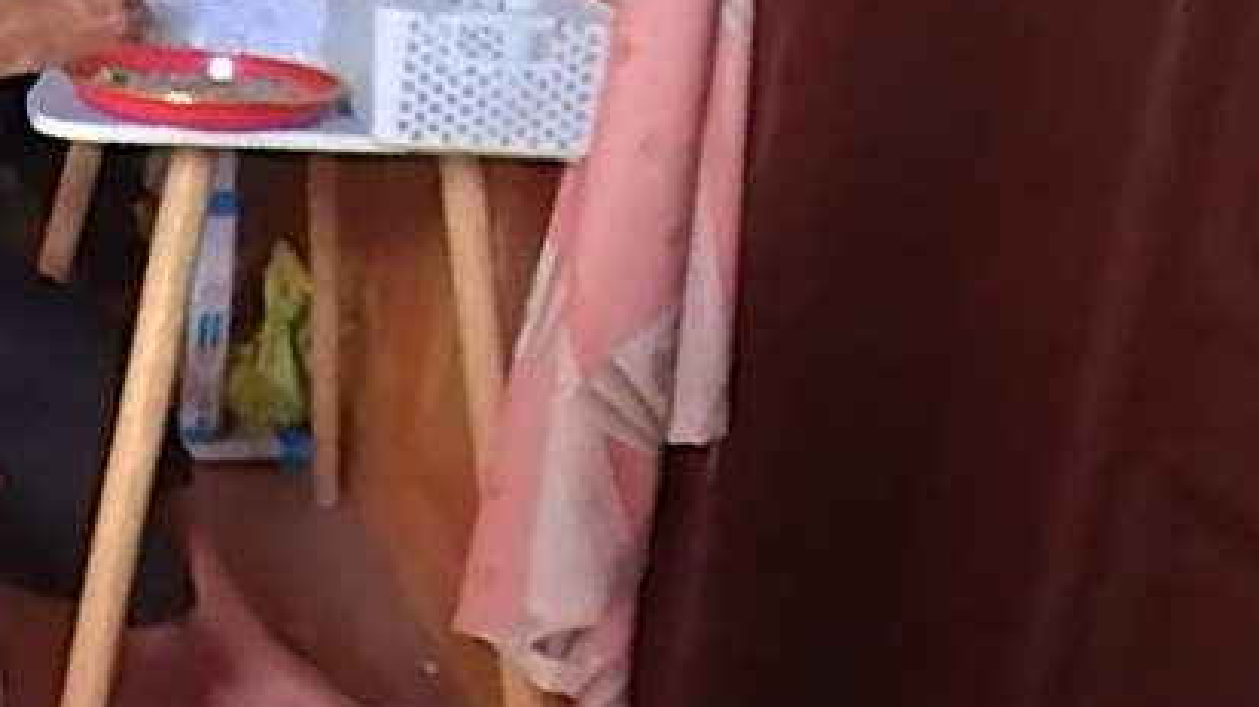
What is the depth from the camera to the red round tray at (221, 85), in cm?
147.6
